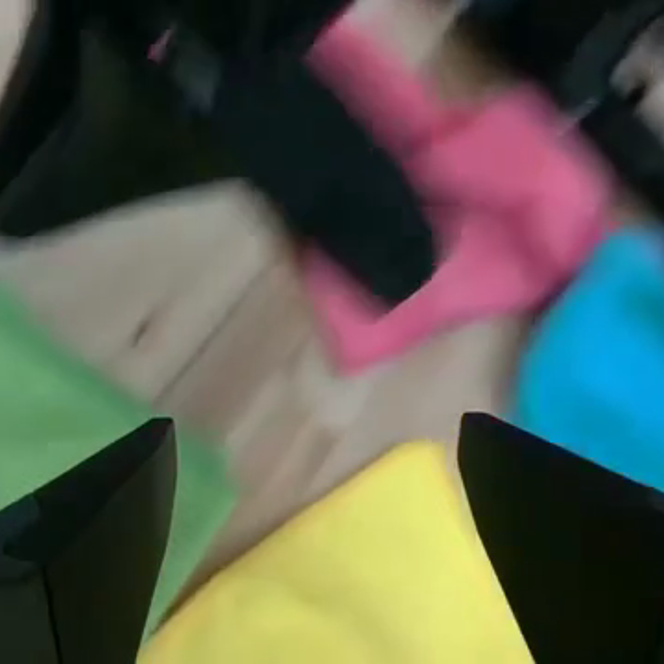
### When the yellow towel at column 367, row 587 is moved to the pink cloth towel at column 502, row 168, does it go right or left in the photo?
A) left
B) right
B)

### Using the pink cloth towel at column 502, row 168 as the origin, is the yellow towel at column 367, row 587 up or down along the image's vertical axis?
A) down
B) up
A)

